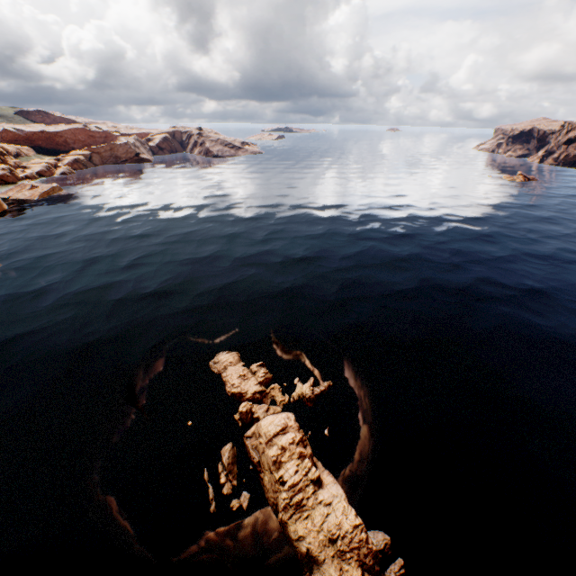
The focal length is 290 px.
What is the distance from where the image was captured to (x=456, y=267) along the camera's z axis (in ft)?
127

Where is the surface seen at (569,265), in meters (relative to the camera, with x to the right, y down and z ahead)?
(38.57, -3.02, 39.50)

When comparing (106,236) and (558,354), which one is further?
(106,236)

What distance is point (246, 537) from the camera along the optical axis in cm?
1412

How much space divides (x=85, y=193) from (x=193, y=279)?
57.7m

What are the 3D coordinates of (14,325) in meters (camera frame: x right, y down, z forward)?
(-26.42, 3.61, 27.86)

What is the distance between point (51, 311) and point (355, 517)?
33.1 metres

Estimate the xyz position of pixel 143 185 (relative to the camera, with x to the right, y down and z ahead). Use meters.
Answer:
(-39.69, -28.06, 79.12)

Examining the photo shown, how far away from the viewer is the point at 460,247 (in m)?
44.5

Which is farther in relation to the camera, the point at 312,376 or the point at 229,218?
the point at 229,218

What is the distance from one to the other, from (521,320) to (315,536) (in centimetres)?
2843

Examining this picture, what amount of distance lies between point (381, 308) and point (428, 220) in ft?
110

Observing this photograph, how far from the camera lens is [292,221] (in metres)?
54.4

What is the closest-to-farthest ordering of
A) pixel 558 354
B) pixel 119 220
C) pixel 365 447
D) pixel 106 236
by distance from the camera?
1. pixel 365 447
2. pixel 558 354
3. pixel 106 236
4. pixel 119 220

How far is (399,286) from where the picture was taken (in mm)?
34500

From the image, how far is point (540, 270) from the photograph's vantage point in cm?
3831

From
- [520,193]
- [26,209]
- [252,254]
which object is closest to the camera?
[252,254]

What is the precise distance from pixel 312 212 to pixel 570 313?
42.1 m

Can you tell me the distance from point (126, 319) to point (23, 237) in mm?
34543

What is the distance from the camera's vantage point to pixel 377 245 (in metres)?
45.2

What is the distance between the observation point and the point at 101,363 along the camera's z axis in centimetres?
2380

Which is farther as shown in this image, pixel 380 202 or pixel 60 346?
pixel 380 202

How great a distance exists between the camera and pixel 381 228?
51.7 metres
